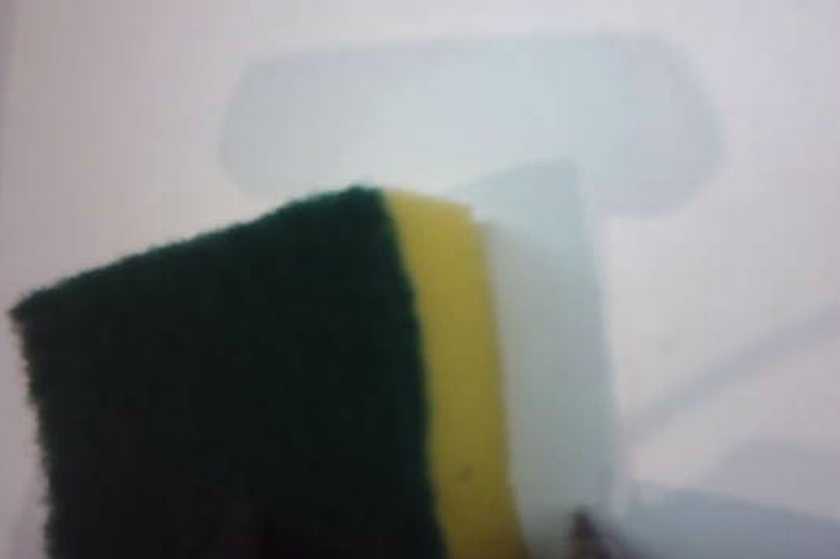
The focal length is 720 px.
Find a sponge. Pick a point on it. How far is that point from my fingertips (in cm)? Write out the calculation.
Where the fingertips would meet: at (421, 521), depth ≈ 9.6 cm
Sponge: at (226, 420), depth ≈ 9.3 cm
Forward = object depth − fingertip depth = 9.3 − 9.6 = -0.3 cm
Right of the fingertips ≈ -2.5 cm
Down from the fingertips ≈ -1.4 cm
Total distance = √(forward² + right² + down²) = √((-0.3)² + (-2.5)² + (-1.4)²) = 2.9 cm
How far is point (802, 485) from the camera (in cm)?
9.3
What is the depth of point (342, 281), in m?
0.088
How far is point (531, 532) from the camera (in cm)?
10.7
